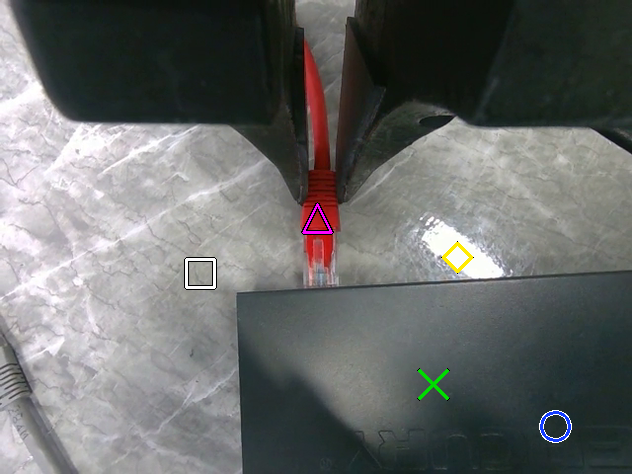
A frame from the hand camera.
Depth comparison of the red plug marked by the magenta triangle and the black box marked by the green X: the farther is the red plug.
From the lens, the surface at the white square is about 6 inches away.
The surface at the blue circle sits 4 inches from the camera.
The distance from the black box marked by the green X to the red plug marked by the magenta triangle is 3 inches.
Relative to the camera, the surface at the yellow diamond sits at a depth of 6 inches.
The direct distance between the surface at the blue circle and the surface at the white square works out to 5 inches.
